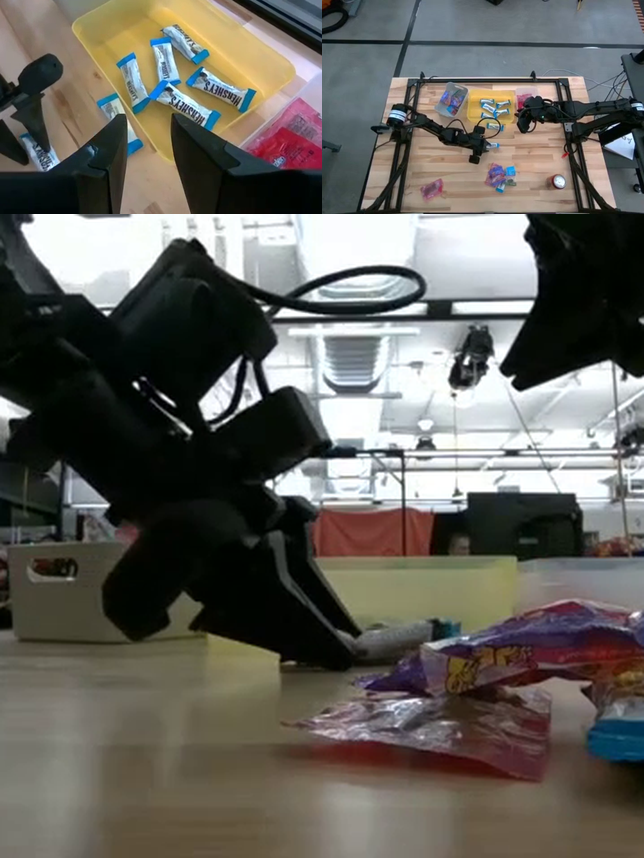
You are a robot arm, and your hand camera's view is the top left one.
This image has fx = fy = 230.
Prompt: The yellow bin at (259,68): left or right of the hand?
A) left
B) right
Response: B

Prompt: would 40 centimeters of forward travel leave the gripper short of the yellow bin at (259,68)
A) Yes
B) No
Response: B

